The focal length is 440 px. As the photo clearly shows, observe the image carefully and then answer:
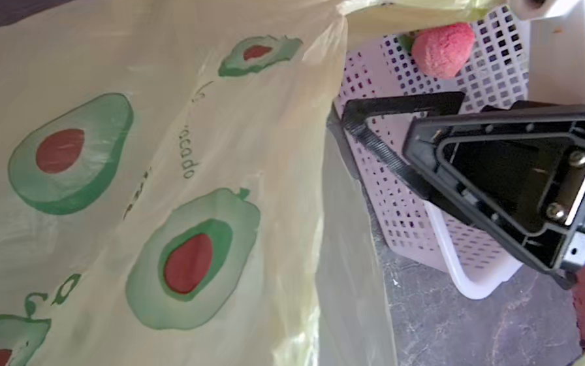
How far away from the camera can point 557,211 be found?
178 mm

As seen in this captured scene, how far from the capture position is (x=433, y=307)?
495 millimetres

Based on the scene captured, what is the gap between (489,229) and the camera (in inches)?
7.22

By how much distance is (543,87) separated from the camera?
0.221m

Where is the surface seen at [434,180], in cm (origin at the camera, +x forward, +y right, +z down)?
(17.9, 5.8, -0.1)

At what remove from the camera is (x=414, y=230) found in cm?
40.4

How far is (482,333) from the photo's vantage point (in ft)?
1.767

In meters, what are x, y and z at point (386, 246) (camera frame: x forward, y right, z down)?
(0.465, 0.100, 0.064)

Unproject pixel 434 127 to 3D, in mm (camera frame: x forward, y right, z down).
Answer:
(177, 57, -21)

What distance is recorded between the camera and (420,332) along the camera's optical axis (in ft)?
1.565

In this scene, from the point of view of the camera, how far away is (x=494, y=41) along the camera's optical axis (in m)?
0.518

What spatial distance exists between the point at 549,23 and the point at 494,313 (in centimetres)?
43.5

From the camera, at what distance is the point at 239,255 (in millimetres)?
120
